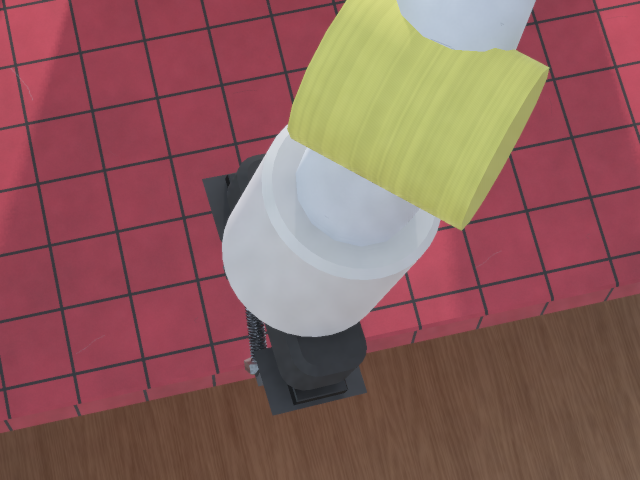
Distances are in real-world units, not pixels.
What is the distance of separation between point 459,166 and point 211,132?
546mm

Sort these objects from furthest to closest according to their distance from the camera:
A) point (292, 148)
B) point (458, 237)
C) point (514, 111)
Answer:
point (458, 237) > point (292, 148) > point (514, 111)

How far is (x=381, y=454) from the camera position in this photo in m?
1.67

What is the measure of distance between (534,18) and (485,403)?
713 mm

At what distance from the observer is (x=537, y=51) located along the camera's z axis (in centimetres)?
104.5

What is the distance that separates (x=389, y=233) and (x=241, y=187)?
0.10 metres

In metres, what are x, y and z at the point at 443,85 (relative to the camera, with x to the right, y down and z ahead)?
(0.037, -0.046, 0.485)

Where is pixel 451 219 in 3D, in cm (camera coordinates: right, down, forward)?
(4.0, -0.6, 50.3)

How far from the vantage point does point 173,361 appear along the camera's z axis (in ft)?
3.17

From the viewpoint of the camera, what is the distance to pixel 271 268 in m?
0.59

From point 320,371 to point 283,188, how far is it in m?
0.09

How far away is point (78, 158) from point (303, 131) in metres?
0.53

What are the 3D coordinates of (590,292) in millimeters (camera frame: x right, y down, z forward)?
(164, 32, 991)

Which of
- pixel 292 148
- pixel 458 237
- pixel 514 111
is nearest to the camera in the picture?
pixel 514 111

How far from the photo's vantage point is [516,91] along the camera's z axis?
1.591ft

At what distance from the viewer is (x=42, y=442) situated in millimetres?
1665

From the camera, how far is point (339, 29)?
490 millimetres

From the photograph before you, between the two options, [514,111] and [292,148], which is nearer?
[514,111]

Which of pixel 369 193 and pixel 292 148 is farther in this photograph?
pixel 292 148

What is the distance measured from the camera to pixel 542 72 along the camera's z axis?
494 millimetres

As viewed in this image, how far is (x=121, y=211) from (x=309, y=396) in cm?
37.6

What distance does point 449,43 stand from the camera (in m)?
0.49

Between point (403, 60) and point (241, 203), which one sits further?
point (241, 203)
